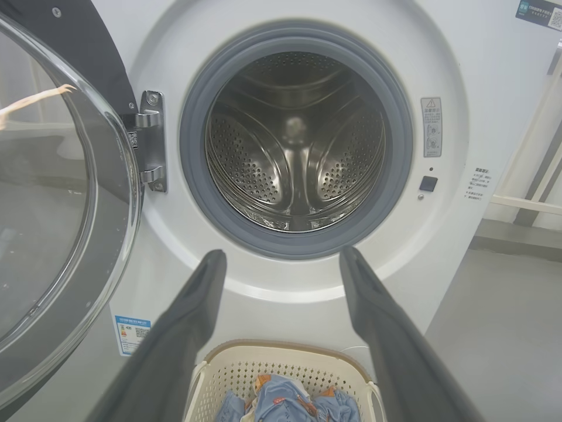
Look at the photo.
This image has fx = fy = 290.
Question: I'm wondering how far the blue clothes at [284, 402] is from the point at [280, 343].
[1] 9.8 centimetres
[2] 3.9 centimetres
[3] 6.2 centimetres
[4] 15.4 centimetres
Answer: 1

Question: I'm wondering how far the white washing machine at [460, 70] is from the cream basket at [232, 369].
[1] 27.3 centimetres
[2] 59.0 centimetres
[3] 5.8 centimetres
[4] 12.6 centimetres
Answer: 2

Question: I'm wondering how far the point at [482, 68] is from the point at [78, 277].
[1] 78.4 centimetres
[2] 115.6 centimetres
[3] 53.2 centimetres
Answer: 3

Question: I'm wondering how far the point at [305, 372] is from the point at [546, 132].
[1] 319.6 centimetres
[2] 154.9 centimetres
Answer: 2

